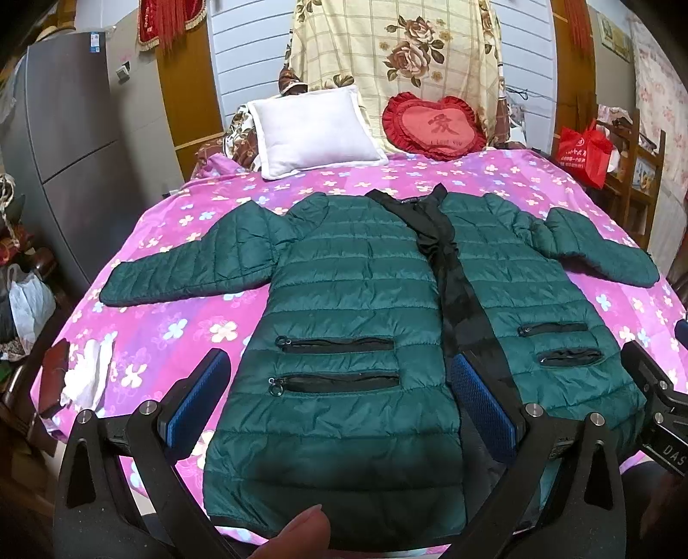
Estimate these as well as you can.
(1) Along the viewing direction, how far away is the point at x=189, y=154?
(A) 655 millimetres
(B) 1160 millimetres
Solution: B
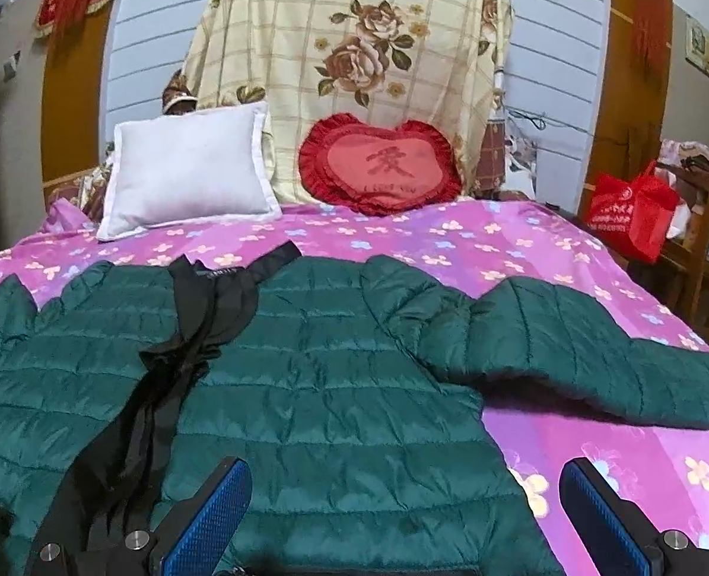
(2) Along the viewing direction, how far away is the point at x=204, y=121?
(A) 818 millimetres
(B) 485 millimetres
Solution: A
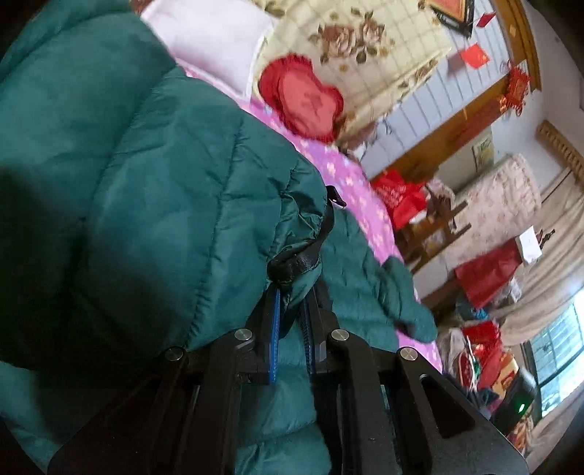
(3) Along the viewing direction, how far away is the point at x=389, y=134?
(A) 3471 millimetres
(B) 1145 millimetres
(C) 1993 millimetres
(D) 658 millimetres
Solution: B
